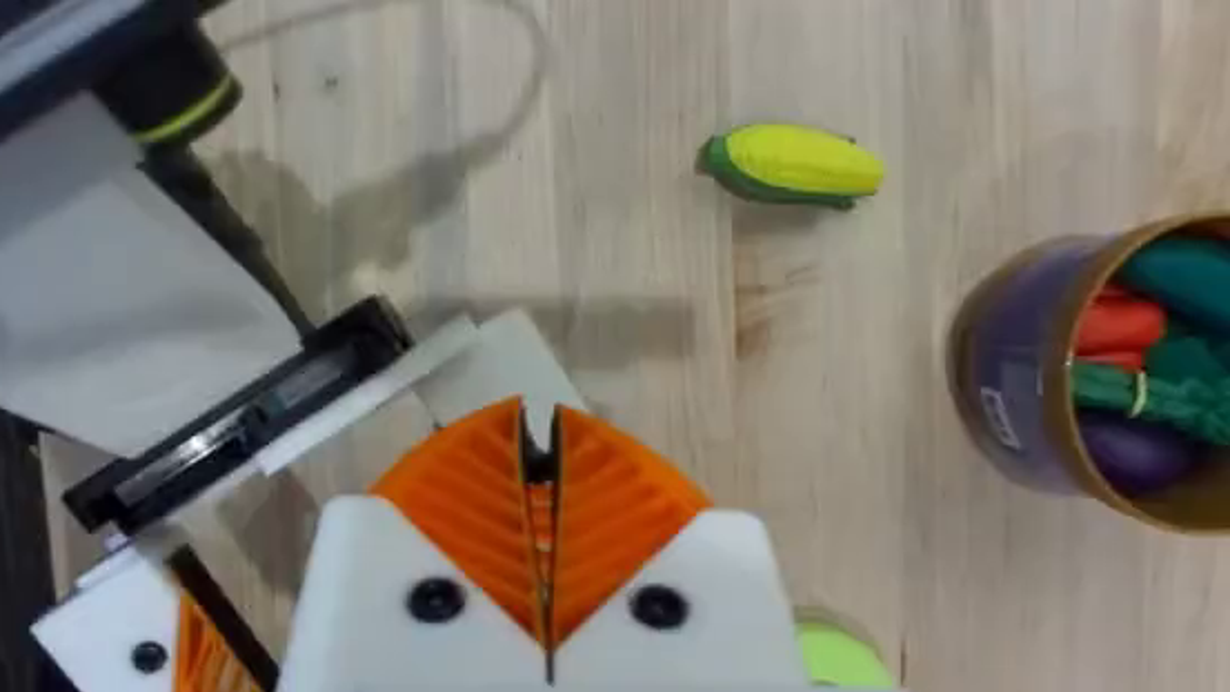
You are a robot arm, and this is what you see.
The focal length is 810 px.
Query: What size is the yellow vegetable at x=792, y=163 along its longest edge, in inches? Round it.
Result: 4
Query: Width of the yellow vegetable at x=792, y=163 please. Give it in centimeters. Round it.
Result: 4
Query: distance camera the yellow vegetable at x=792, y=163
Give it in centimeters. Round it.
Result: 39
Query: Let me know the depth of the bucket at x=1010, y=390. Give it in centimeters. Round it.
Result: 38
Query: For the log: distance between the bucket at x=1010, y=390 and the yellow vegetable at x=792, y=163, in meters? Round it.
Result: 0.15
